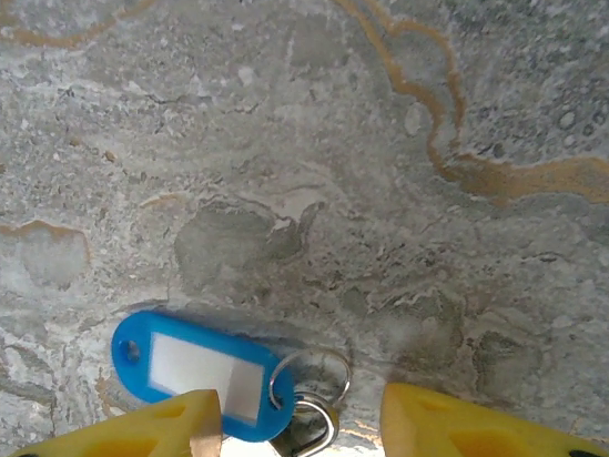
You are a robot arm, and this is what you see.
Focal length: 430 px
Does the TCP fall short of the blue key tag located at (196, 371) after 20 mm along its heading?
No
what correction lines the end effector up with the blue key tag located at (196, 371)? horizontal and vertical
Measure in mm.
Go 24 mm to the left and 2 mm up.
